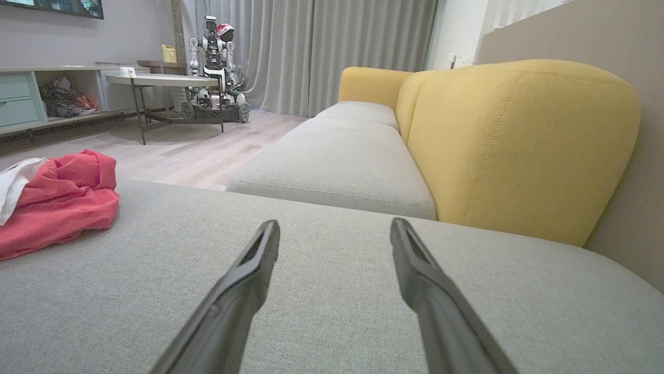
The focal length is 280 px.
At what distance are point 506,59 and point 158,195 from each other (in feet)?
4.78

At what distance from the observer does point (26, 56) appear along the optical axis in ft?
6.25

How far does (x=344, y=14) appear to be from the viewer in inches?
137.09

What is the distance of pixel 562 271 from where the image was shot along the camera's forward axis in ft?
1.29

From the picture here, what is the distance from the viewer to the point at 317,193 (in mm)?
694

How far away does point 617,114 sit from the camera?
0.51m

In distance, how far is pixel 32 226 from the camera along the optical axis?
31.8 centimetres

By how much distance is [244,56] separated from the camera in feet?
12.65

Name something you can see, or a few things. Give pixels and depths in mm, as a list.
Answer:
- garment (42, 203): 350 mm
- round side table (160, 82): 1976 mm

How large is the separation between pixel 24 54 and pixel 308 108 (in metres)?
2.78

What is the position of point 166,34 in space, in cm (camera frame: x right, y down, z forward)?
(-189.0, -174.8, 321.1)

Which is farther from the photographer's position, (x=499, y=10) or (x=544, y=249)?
(x=499, y=10)

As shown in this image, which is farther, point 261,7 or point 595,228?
point 261,7

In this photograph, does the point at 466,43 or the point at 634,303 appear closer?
the point at 634,303

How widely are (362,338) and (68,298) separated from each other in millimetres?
300

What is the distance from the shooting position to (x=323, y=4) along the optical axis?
3480mm

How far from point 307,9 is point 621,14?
353.3cm

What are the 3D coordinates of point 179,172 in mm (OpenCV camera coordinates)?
(-887, -83, 1613)
